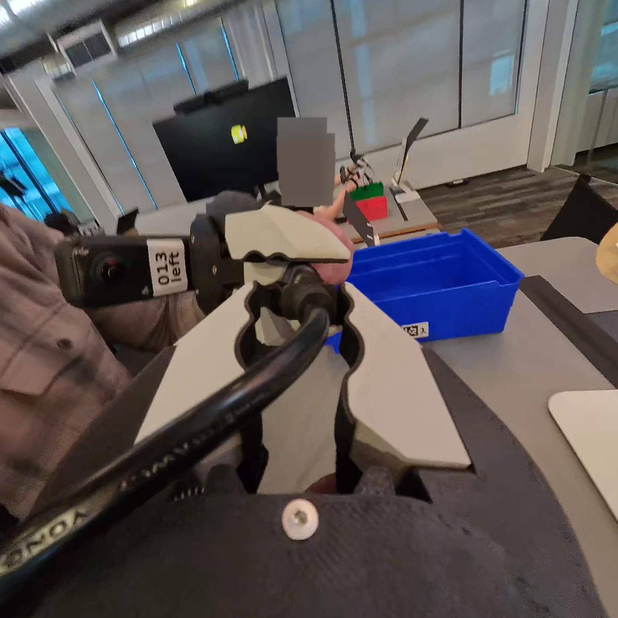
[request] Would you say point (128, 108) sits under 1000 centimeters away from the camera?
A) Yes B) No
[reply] A
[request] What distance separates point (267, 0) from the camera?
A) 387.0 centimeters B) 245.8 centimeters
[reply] A
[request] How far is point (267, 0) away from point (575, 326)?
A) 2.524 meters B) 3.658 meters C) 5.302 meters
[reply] C
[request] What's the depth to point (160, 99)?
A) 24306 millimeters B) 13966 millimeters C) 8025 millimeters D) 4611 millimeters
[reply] D
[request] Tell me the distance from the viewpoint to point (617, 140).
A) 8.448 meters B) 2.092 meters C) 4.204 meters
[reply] C
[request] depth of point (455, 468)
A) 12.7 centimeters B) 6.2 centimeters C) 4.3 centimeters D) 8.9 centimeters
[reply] B
